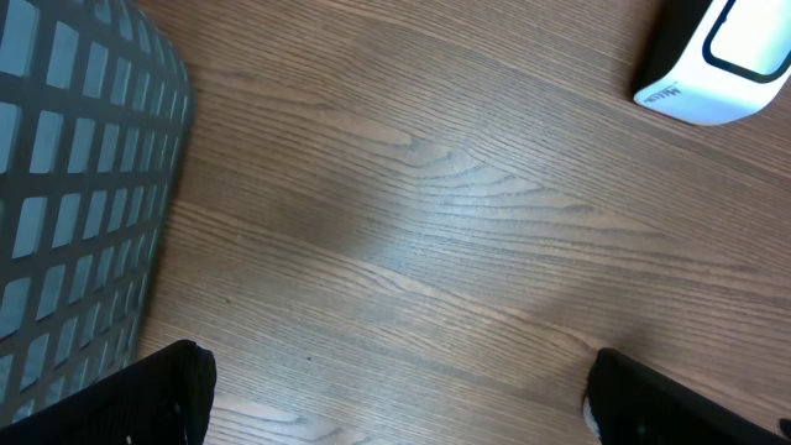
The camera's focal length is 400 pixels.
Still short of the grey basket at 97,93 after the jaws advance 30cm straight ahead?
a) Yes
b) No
b
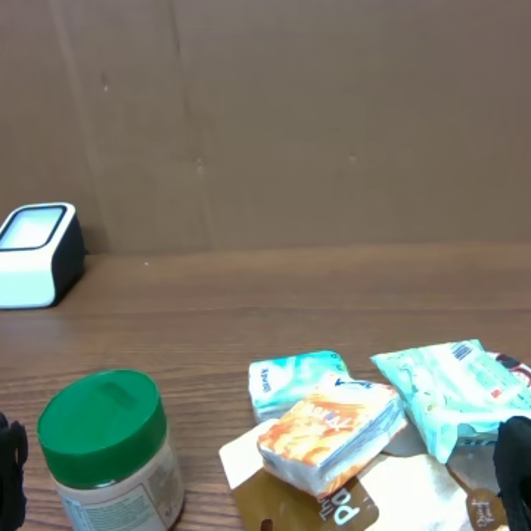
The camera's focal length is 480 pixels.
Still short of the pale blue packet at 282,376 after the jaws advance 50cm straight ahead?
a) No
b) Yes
a
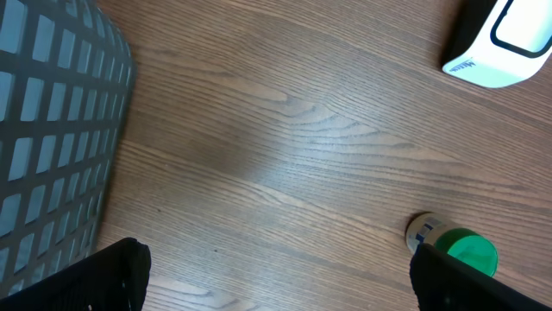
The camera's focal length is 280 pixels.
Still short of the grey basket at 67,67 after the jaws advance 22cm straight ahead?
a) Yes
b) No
b
